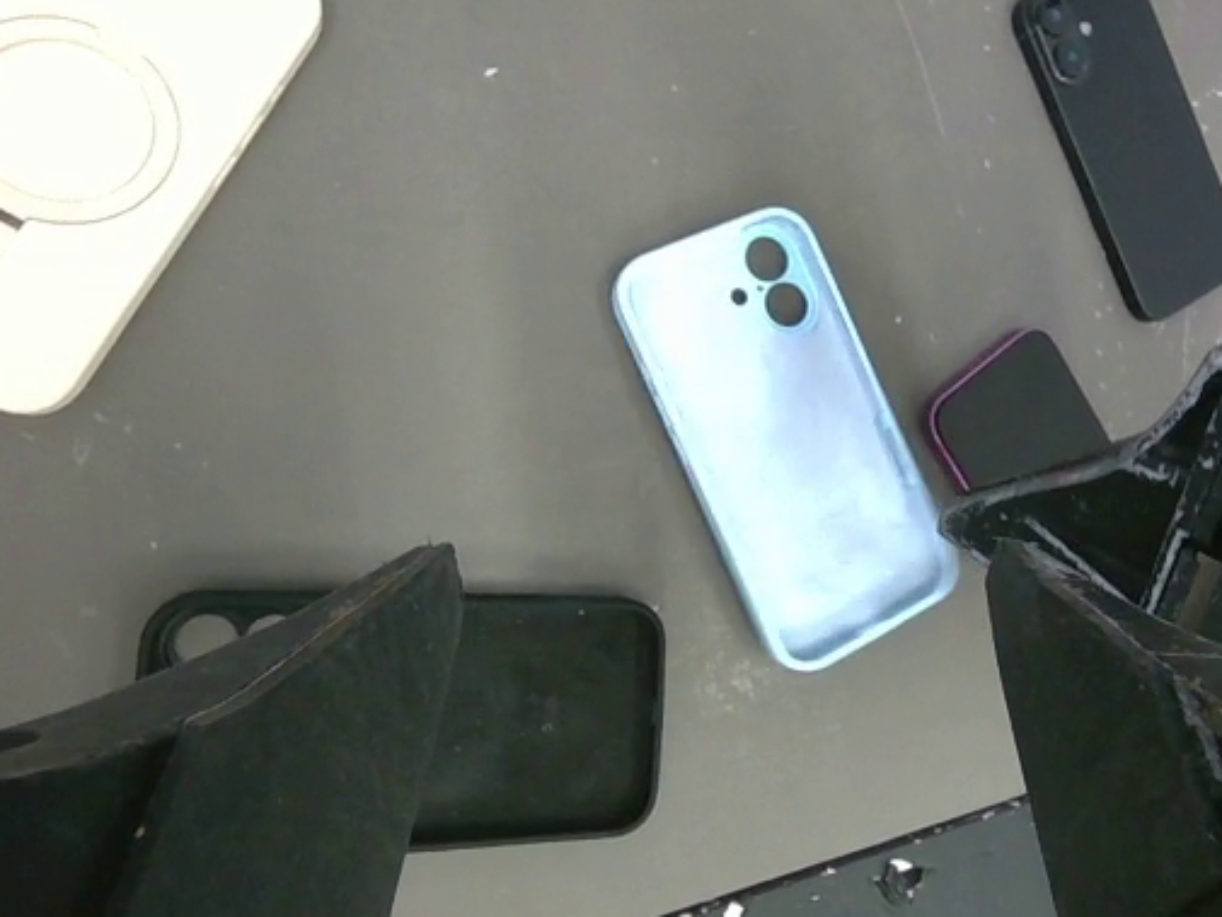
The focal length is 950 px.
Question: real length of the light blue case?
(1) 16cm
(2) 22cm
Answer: 1

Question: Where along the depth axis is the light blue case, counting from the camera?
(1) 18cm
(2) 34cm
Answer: 2

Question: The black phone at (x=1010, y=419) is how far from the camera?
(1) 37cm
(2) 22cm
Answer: 1

